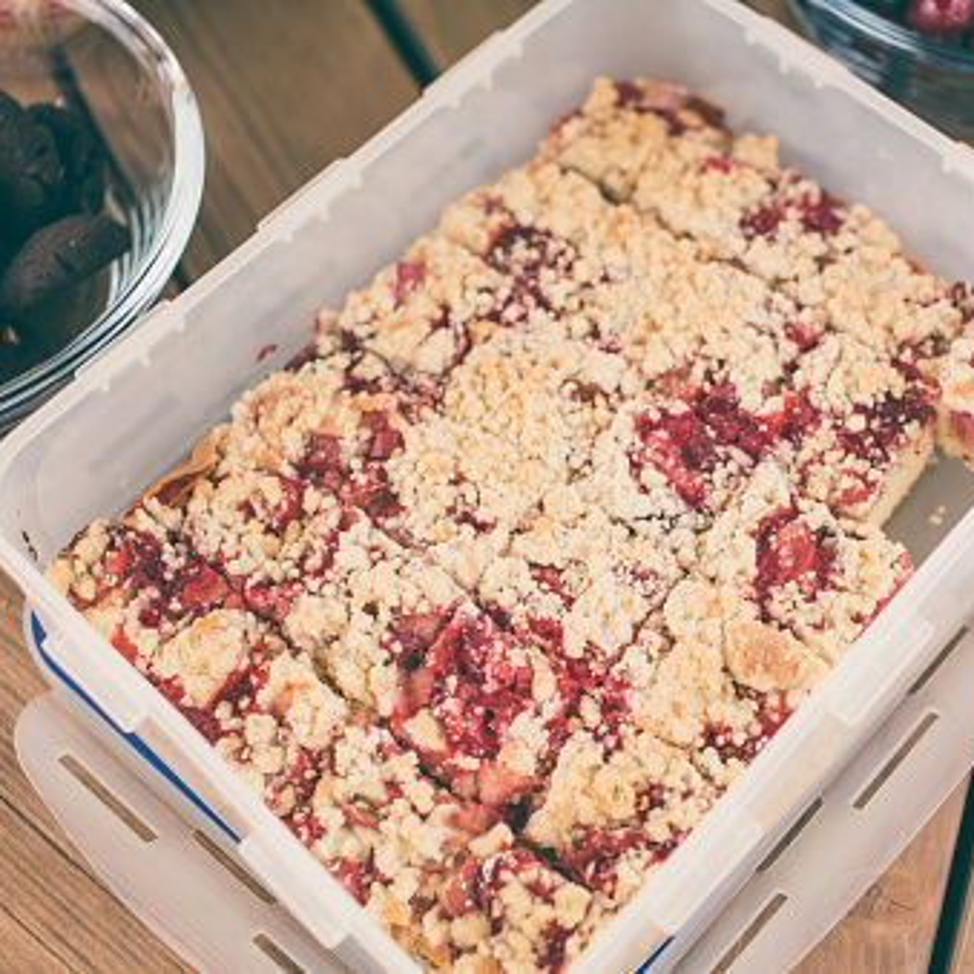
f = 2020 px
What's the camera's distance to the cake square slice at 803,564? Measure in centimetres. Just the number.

54.9

